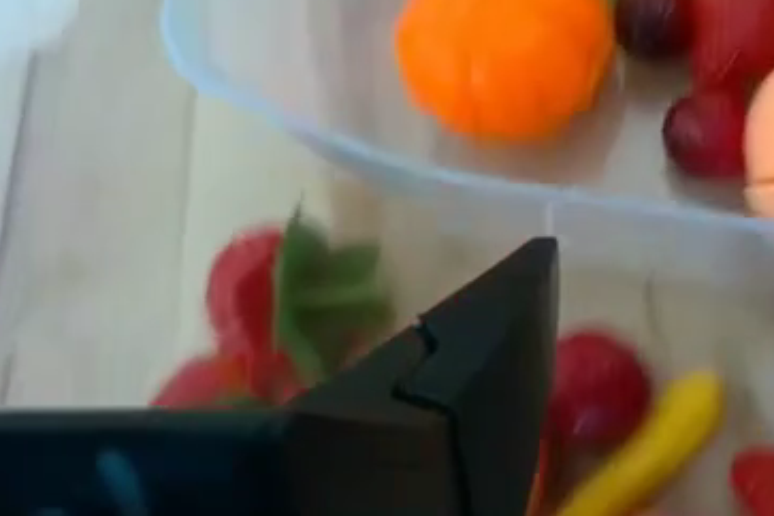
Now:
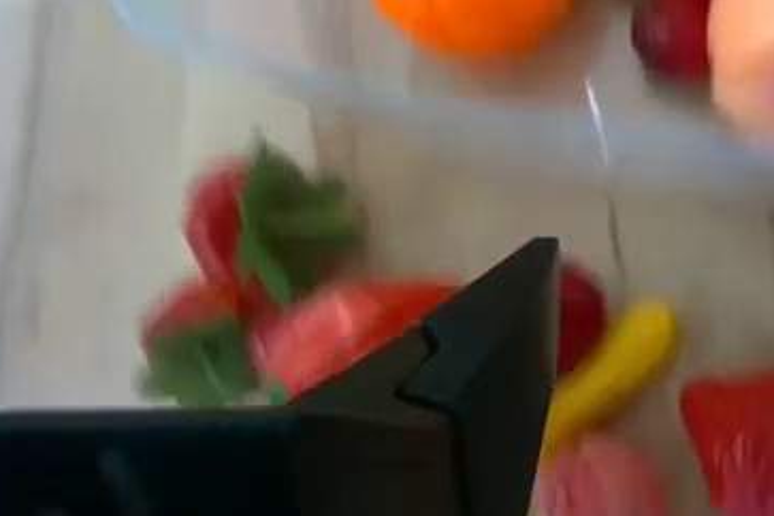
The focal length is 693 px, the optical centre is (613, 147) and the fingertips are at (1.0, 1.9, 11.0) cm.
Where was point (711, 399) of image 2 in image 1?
[760, 467]
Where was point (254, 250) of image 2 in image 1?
[285, 320]
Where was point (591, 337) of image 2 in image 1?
[639, 414]
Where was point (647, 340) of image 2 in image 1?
[692, 415]
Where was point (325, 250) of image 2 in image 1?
[351, 325]
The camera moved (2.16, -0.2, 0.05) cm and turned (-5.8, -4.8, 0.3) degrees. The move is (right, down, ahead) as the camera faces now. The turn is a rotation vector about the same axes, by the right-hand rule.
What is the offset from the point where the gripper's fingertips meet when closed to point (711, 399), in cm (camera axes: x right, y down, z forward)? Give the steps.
Match in image 1: (760, 467)
Lens distortion: small
With the camera's turn undone = (760, 467) rotated by (5.8, 4.8, -0.3) degrees = (816, 390)
Parallax in x = 816 - 711 = 105 px
Pixels from centre = 816 - 613 = 203 px
Depth = (focal length * move right - pixels from centre * move ahead) / parallax = (693 * 2.16 - 203 * 0.05) / 105 = (1496.88 - 10.15) / 105 = 1486.73 / 105 = 14.2 cm
Right of the camera = (x - centre x) * depth / focal length = (711 - 613) * 14.2 / 693 = 2.0 cm
Down from the camera = (y - centre y) * depth / focal length = (399 - 147) * 14.2 / 693 = 5.2 cm
Offset = (right, down, depth) - fingertips = (2.0, 5.2, 14.2) - (1.0, 1.9, 11.0) = (1.0, 3.3, 3.2) cm
Between the fingers? no
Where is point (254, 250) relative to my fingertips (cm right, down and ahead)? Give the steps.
Match in image 1: (285, 320)
Lens distortion: small
With the camera's turn undone = (285, 320) rotated by (5.8, 4.8, -0.3) degrees = (360, 244)
Parallax in x = 360 - 254 = 106 px
Pixels from centre = 360 - 613 = -253 px
Depth = (focal length * move right - pixels from centre * move ahead) / parallax = (693 * 2.16 - (-253) * 0.05) / 106 = (1496.88 - (-12.65)) / 106 = 1509.53 / 106 = 14.2 cm
Right of the camera = (x - centre x) * depth / focal length = (254 - 613) * 14.2 / 693 = -7.4 cm
Down from the camera = (y - centre y) * depth / focal length = (250 - 147) * 14.2 / 693 = 2.1 cm
Offset = (right, down, depth) - fingertips = (-7.4, 2.1, 14.2) - (1.0, 1.9, 11.0) = (-8.4, 0.2, 3.2) cm
Between the fingers? no
